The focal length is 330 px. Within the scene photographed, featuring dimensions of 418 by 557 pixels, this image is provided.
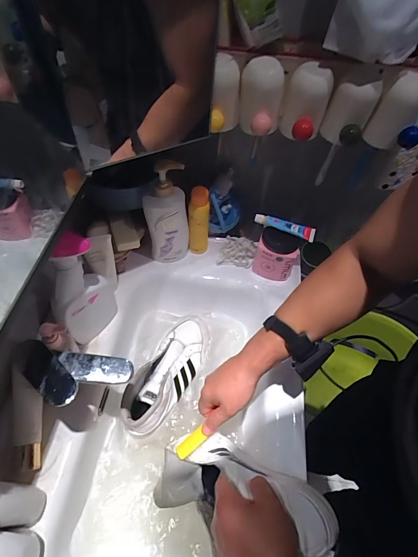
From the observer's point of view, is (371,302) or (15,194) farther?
(15,194)

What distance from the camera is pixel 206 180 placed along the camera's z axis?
0.751m

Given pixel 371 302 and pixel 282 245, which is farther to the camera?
pixel 282 245

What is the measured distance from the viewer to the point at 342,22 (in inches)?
17.75

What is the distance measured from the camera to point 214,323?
2.605 ft

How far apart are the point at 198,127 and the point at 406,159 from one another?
0.453 metres

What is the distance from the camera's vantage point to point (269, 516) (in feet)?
1.203

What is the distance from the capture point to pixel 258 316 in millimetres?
775

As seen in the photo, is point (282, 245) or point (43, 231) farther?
point (43, 231)

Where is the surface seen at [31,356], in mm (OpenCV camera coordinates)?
(-243, 107, 447)

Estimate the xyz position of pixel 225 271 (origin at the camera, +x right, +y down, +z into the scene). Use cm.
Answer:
(3.8, -1.7, 76.4)

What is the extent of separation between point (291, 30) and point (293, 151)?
0.865ft

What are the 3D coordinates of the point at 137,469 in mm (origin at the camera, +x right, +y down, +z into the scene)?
(-131, 351, 598)

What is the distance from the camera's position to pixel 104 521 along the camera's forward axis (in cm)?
55.0

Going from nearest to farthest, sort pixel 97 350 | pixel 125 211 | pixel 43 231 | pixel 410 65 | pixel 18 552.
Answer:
pixel 18 552
pixel 410 65
pixel 97 350
pixel 125 211
pixel 43 231

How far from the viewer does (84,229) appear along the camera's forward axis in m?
0.691

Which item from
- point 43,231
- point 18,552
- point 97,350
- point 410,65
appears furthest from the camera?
point 43,231

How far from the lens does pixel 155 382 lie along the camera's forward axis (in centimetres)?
67.8

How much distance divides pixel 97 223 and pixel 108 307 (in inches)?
7.19

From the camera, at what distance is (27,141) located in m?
0.828

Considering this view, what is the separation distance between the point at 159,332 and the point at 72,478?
1.095ft

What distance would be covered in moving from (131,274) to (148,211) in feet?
0.547

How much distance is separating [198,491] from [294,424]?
0.631 feet
